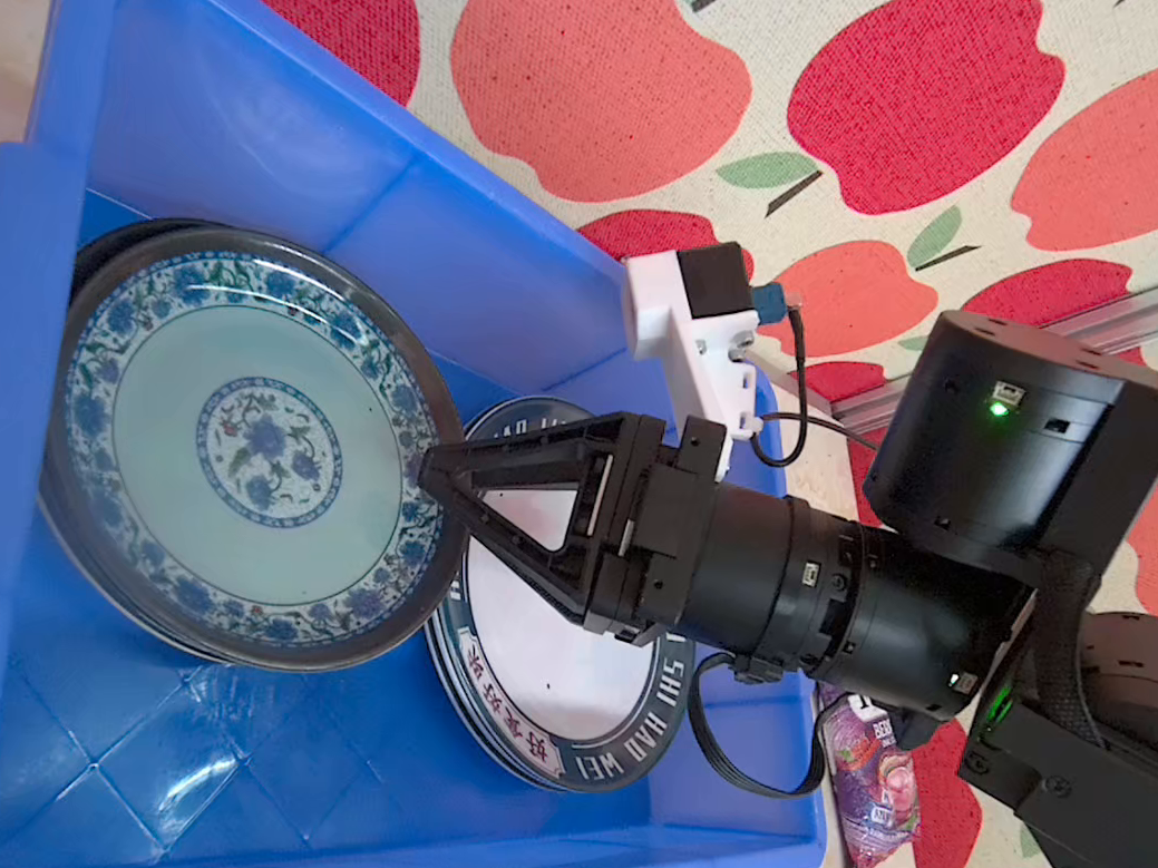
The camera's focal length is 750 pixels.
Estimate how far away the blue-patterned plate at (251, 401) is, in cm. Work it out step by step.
True size ≈ 14.5 cm
Edge pixels: (228, 659), (297, 247)
Size in pixels = √((297 − 228)² + (659 − 247)²) = 418 px
Distance from the camera = focal length × true size ÷ size in pixels = 750 × 14.5 ÷ 418 = 26.0 cm
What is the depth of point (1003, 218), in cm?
56.1
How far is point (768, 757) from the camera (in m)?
0.379
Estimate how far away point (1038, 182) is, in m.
0.526
